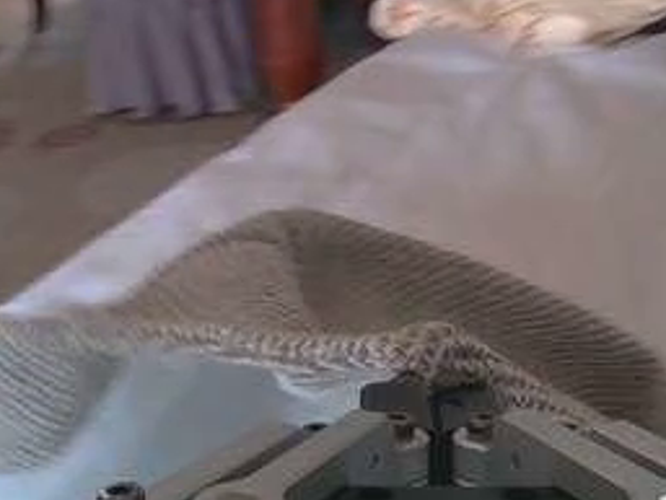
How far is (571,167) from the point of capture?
93.4 centimetres

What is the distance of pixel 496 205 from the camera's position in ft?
2.869

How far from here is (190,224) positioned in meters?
0.906

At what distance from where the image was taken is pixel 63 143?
2.918 metres

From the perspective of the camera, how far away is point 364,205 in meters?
0.898

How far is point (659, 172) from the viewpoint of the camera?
919mm

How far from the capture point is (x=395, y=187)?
0.932 metres
